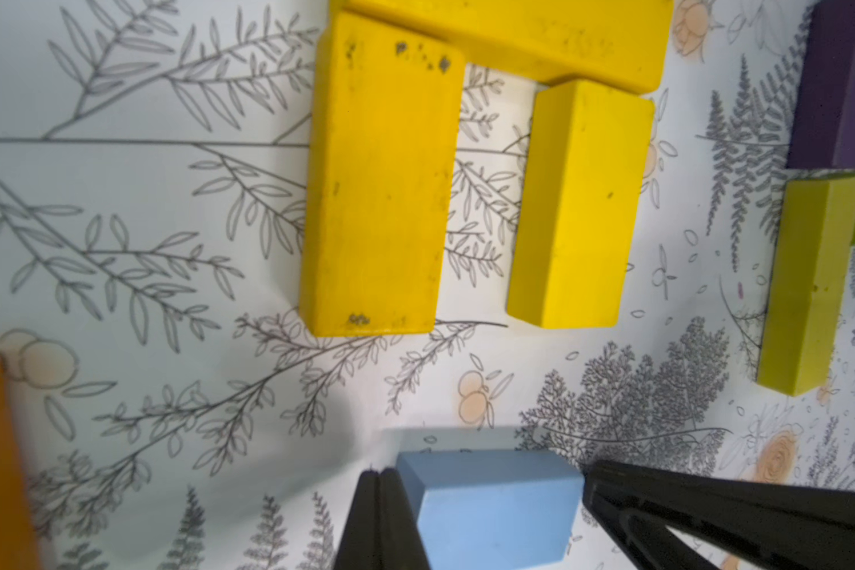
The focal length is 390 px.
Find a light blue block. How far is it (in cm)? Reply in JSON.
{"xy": [495, 503], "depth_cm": 10.2}
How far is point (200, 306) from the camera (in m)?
0.08
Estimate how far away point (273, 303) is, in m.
0.09
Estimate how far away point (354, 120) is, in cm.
7.4
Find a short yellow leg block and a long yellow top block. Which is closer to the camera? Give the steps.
Short yellow leg block: pixel (590, 122), depth: about 9.8 cm
Long yellow top block: pixel (819, 203), depth: about 15.7 cm
Comparison: 9.8 < 15.7
Closer to the camera: short yellow leg block
